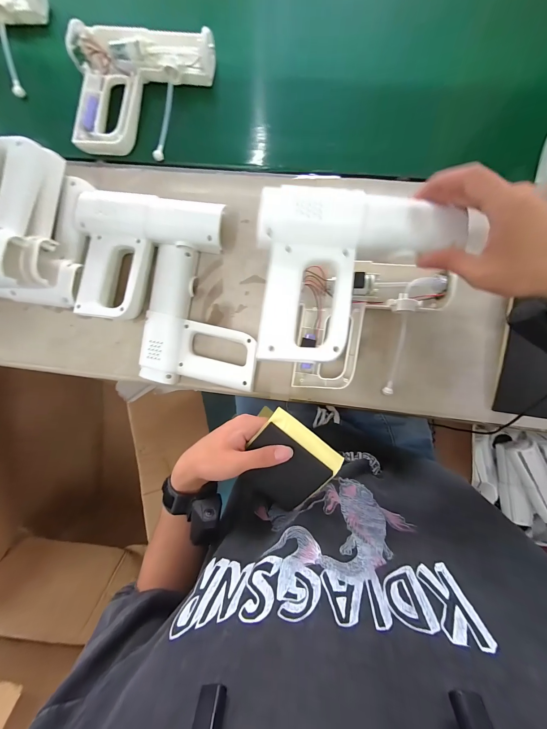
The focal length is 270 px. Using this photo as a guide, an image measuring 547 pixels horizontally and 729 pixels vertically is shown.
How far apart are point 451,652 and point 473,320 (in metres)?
0.379

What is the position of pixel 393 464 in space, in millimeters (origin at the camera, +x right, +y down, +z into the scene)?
(192, 160, 437)

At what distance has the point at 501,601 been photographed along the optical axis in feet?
0.675

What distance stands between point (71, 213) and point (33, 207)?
1.75 inches

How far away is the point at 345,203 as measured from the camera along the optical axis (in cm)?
26.7

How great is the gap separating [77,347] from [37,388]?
757 mm

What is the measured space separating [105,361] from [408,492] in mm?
502

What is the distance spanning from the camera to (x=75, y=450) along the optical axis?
1.149 metres

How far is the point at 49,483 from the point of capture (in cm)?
107.5

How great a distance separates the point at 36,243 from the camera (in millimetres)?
356

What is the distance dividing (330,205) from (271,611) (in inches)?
14.11

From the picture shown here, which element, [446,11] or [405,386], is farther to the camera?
[446,11]

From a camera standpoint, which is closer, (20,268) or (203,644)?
(203,644)

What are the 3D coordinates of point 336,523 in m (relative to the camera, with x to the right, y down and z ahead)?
(0.072, 0.182, 0.314)

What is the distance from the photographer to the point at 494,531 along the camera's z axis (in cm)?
27.1

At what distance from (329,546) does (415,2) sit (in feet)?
4.095

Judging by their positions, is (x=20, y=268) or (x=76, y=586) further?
(x=76, y=586)

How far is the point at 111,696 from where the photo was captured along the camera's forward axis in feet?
0.655

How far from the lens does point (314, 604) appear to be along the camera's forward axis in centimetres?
22.2

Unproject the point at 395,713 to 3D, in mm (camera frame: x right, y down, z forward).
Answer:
(69, 198, 156)

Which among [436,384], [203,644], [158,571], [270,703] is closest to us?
[270,703]

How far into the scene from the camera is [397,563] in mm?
255

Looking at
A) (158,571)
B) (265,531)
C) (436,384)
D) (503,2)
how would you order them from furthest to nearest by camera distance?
1. (503,2)
2. (436,384)
3. (158,571)
4. (265,531)
